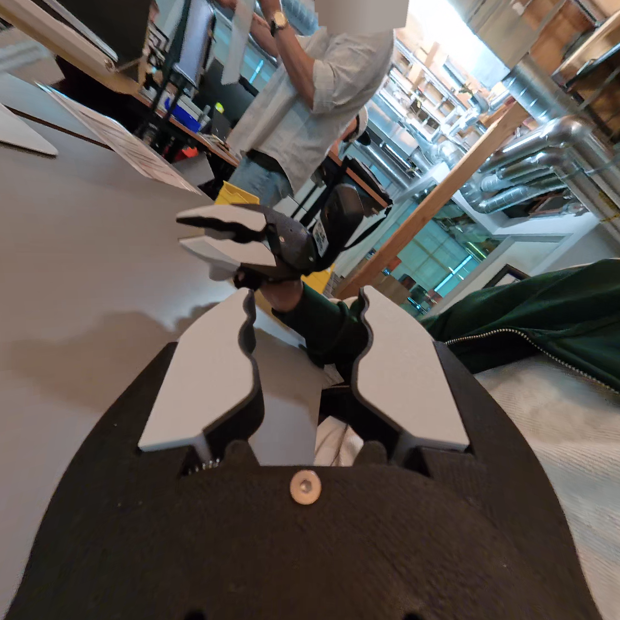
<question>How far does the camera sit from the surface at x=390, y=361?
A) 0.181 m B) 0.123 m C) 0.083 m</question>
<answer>C</answer>
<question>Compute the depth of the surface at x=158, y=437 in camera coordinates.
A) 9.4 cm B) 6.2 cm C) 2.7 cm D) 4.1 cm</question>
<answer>B</answer>
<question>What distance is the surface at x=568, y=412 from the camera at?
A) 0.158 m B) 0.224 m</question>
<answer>B</answer>
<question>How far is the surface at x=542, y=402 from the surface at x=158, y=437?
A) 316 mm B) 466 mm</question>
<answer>A</answer>
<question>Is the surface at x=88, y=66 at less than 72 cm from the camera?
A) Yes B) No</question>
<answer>A</answer>
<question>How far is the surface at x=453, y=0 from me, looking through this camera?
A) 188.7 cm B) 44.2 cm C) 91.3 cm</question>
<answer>A</answer>
